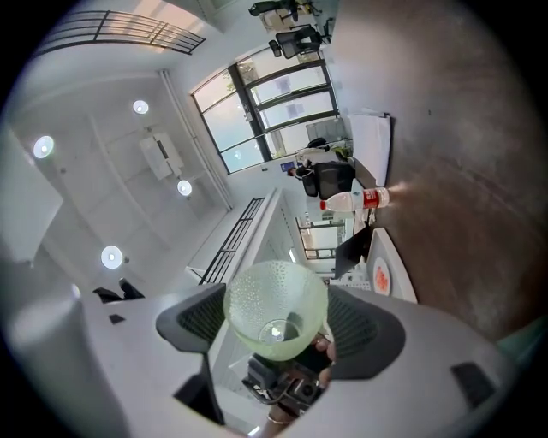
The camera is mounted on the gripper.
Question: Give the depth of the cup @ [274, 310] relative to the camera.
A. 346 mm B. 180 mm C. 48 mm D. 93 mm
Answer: D

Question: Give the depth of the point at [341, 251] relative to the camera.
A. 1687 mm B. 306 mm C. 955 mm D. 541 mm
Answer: D

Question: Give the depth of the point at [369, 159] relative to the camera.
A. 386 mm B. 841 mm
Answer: A

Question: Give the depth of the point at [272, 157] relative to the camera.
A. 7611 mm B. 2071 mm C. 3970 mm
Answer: C

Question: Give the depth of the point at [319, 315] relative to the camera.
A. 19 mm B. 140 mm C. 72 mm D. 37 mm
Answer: C

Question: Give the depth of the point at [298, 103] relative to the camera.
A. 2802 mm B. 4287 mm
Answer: A

